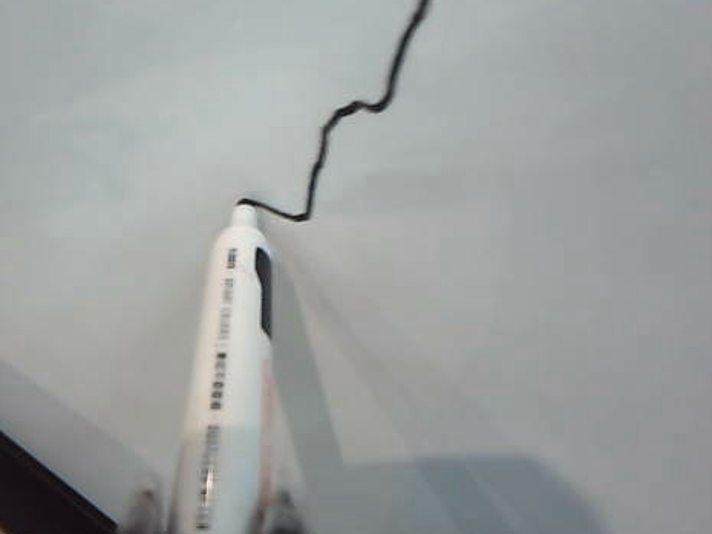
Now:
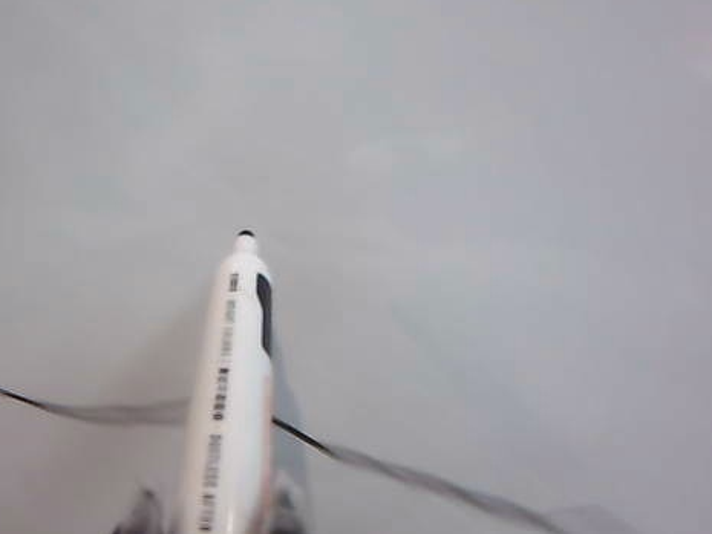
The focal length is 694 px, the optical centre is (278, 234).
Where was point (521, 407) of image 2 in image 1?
out of view
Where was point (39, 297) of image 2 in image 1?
[665, 372]
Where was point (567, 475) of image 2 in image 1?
out of view
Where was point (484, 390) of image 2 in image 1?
out of view
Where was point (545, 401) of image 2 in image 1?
out of view
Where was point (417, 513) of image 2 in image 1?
out of view
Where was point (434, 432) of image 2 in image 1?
out of view
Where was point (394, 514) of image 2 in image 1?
out of view
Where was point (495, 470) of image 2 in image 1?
out of view
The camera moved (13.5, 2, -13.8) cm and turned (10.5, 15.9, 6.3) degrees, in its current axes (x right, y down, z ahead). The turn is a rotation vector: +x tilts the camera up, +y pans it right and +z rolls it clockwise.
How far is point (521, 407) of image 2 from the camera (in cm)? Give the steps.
In image 1: out of view, so can't triangulate
Depth by eye ≈ 21.7 cm
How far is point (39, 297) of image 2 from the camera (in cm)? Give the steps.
In image 1: (665, 372)
Lens distortion: small
With the camera's turn undone = (665, 372) rotated by (-10.5, -15.9, -6.3) degrees = (471, 456)
Shift in x = 471 − 39 = 432 px
Pixels from centre = 471 − 278 = 193 px
Depth = (focal length × move right − pixels from centre × move ahead) ÷ shift = (694 × 13.5 − 193 × (-13.8)) ÷ 432 = (9369 − (-2663.4)) ÷ 432 = 12032.4 ÷ 432 = 27.9 cm
